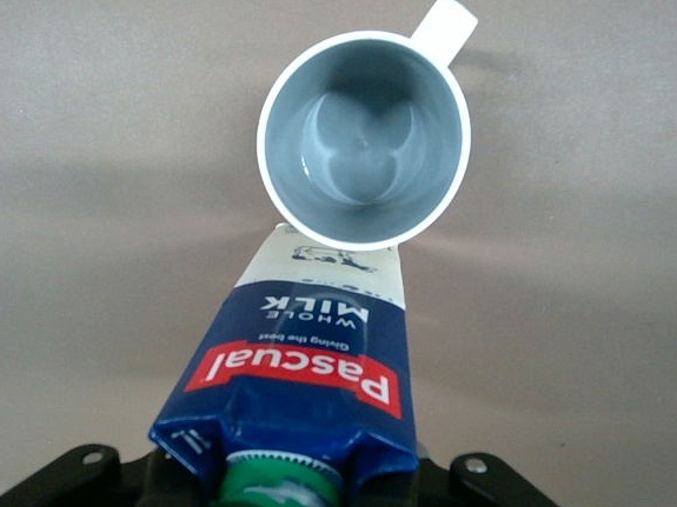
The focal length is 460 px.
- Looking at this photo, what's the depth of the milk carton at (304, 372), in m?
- Somewhere near 0.118 metres.
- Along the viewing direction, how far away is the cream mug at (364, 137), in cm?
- It's 26.6 centimetres away.
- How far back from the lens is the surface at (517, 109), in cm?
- Around 25.7 centimetres.
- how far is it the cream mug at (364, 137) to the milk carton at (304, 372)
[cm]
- Roughly 17.9 centimetres in a straight line.
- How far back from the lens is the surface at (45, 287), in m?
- 0.303 metres or so.
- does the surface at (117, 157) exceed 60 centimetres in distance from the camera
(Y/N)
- N
